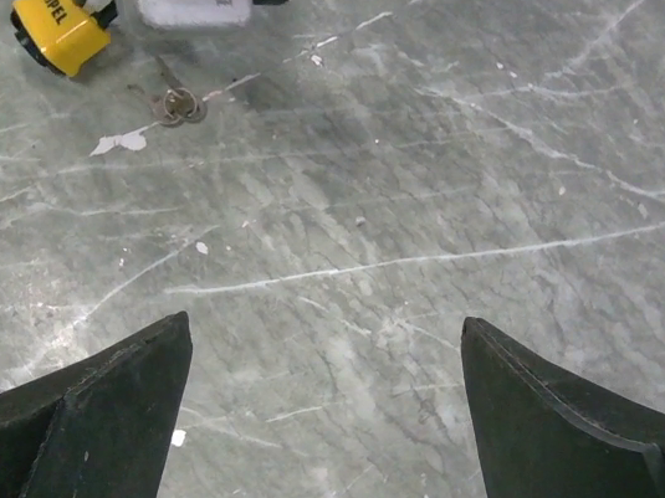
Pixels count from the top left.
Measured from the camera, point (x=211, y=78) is 34.5 centimeters away.
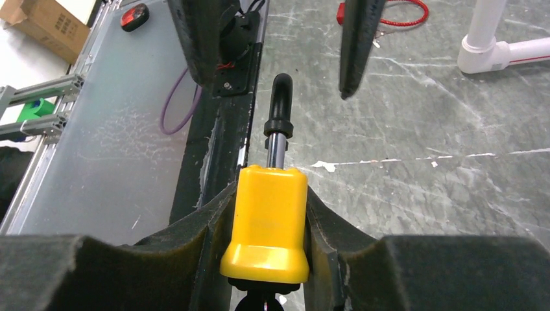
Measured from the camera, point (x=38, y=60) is 226.3 centimeters away.
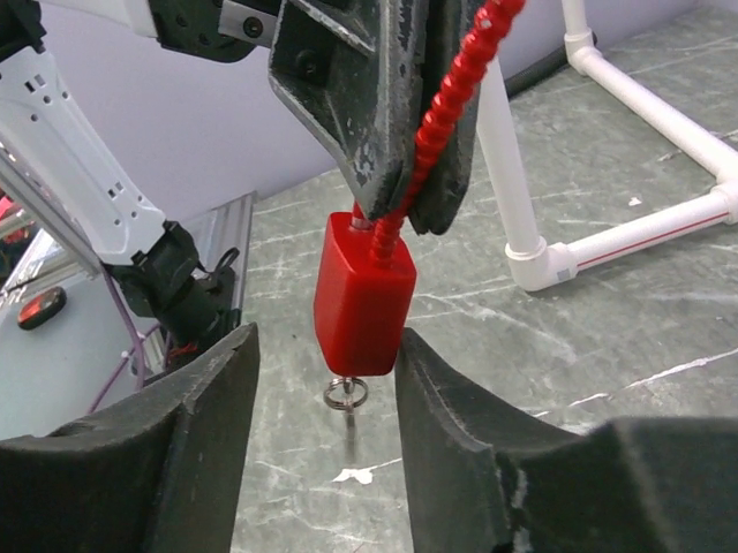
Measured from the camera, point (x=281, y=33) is 13.8 centimeters away.
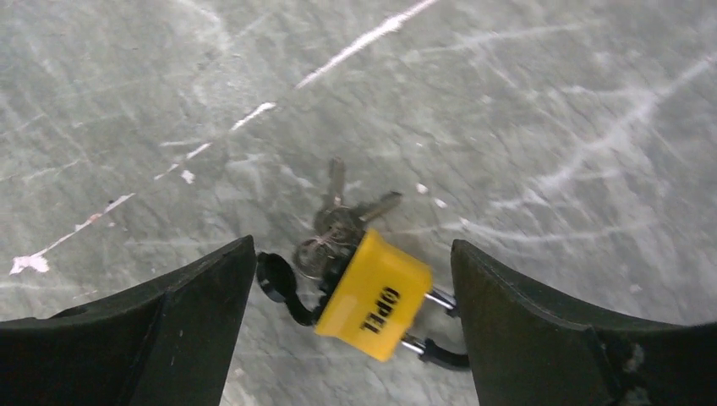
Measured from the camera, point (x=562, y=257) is 15.7 centimeters away.
